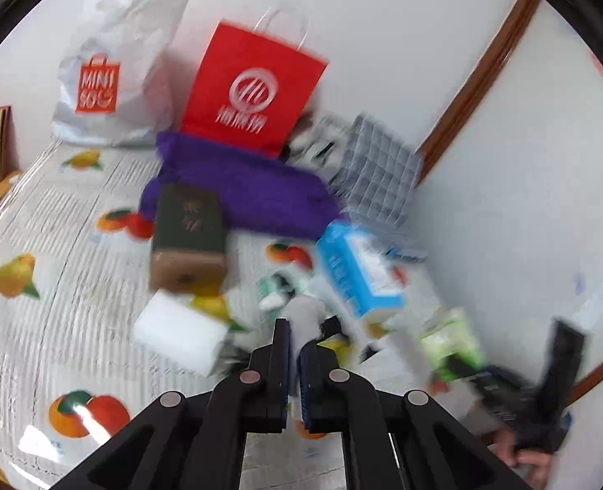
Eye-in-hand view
Relative to the camera, the point at 352,102 is deeper than the point at 269,139 by 10 cm.
Measured from the camera, the point at 384,342 is 36 cm away.
Given the point at 447,377 and the point at 338,86, the farther one from the lens is the point at 338,86.
The point at 489,126 has a depth from the camera of 57 cm.
distance from the point at 474,111 to the point at 489,126 is roughly 8 cm
The distance between the lens and the point at 474,111 is 62 cm.
The 3D distance between the point at 384,342 and the point at 338,86 comes to 60 cm.
